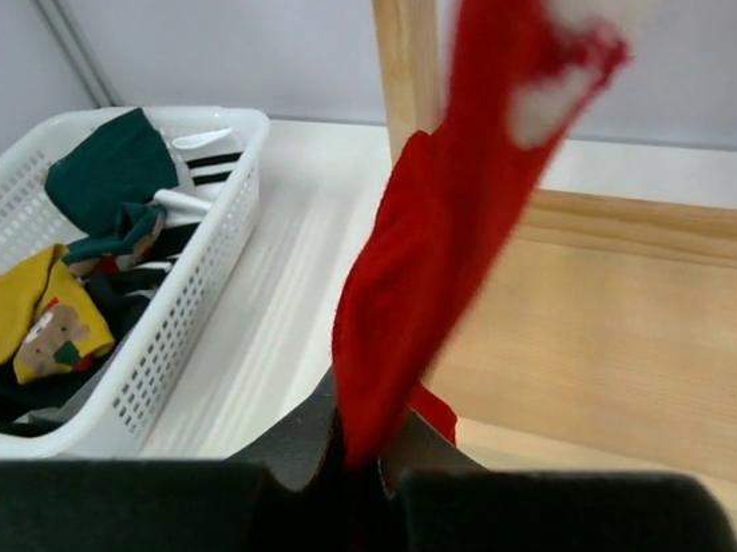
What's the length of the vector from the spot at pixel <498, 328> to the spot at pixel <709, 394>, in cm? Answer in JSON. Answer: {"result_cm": 14.7}
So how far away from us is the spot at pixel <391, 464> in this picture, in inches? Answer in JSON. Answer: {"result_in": 3.0}
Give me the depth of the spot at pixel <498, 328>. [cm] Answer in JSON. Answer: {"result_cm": 40.7}
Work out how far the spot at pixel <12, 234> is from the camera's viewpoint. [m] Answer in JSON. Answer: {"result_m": 0.494}
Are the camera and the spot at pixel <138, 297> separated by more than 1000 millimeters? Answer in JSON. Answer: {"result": false}
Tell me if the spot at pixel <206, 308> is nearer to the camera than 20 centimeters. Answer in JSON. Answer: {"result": false}
